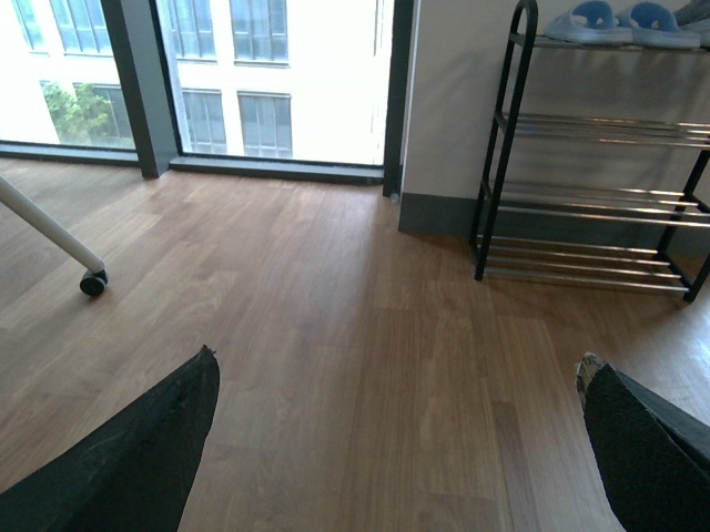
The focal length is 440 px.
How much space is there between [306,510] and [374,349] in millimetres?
316

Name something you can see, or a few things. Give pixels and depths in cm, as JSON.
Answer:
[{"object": "black caster", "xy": [94, 283], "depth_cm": 95.1}]

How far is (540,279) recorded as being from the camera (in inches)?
40.47

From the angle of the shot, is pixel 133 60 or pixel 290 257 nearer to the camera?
pixel 290 257

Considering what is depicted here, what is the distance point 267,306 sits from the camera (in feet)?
3.038

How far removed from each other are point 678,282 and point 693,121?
1.182 ft

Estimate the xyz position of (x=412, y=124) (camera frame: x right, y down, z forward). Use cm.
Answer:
(14.3, -36.6, 109.4)

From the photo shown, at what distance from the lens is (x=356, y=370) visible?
77.8cm

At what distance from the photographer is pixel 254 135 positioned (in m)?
1.597

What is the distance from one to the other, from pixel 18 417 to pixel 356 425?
1.720ft

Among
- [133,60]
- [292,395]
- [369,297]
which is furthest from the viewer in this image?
[133,60]

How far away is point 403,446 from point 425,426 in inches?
2.03

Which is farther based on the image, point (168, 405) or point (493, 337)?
point (493, 337)

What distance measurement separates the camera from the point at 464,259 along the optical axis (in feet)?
3.612

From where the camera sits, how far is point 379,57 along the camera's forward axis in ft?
4.608

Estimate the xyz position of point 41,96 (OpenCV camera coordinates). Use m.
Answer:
(-1.168, -0.656, 1.638)

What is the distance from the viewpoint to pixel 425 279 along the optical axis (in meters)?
1.025

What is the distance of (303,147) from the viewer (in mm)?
1593
